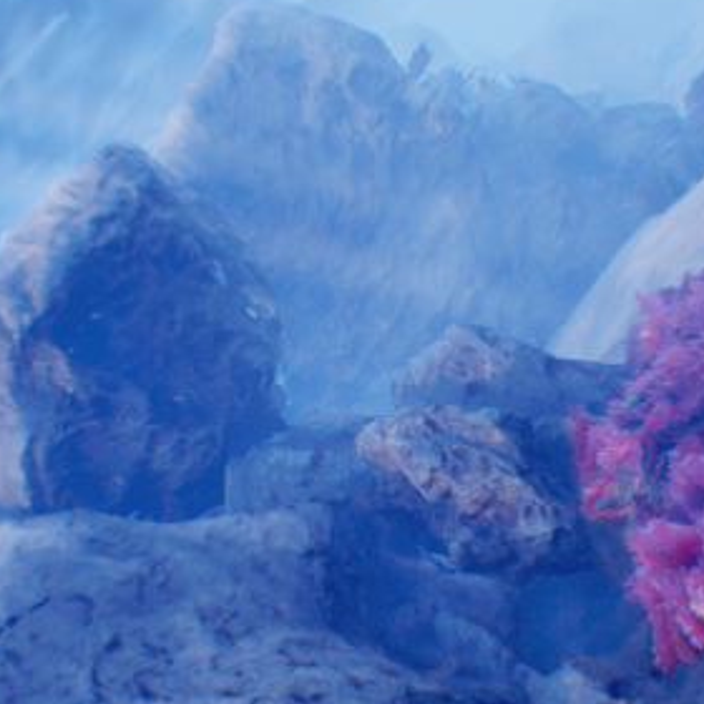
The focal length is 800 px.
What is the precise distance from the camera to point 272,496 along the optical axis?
30.4ft

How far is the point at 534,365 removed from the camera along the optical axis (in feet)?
31.0

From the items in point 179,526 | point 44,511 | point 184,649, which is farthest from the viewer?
point 44,511

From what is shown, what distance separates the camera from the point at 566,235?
16226 millimetres

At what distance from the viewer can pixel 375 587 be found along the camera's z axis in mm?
8100

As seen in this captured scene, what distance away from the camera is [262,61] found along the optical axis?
1541 centimetres

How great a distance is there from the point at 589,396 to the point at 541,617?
2.86 meters

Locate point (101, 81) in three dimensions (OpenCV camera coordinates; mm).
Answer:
(-6107, -6601, 20799)

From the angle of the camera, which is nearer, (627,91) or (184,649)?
(184,649)

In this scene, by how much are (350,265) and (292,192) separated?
5.90 feet

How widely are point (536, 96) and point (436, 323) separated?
529 centimetres

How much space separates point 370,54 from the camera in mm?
17148

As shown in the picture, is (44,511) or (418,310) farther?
(418,310)

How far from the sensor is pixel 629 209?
51.3 feet

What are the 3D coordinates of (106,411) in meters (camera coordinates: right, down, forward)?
(-2.67, 0.68, 9.00)

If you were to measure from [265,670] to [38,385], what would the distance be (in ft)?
14.7

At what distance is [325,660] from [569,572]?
2688 mm

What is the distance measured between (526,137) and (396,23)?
4784 centimetres

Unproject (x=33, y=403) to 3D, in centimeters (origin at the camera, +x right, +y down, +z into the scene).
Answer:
(-336, 58, 878)

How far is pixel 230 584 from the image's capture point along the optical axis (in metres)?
7.14

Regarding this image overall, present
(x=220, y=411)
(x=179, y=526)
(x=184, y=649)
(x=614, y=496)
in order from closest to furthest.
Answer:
(x=184, y=649), (x=614, y=496), (x=179, y=526), (x=220, y=411)

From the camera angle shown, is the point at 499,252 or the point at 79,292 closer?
the point at 79,292

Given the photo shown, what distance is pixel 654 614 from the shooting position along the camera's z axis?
573cm
